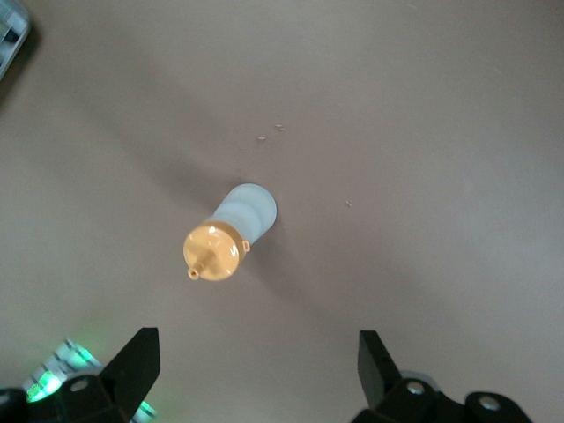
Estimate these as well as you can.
How much distance lies between pixel (294, 216) and the sauce bottle near (232, 232), point to point? Tell me briefly.
Answer: They're about 16.0 cm apart.
How much distance lies between pixel (99, 218) and pixel (209, 160), point to point? Tell me briefly.
Answer: They're about 19.4 cm apart.
How much distance lies between pixel (429, 264) and pixel (298, 129), point to point? Tell me briefly.
Answer: They're about 24.2 cm apart.
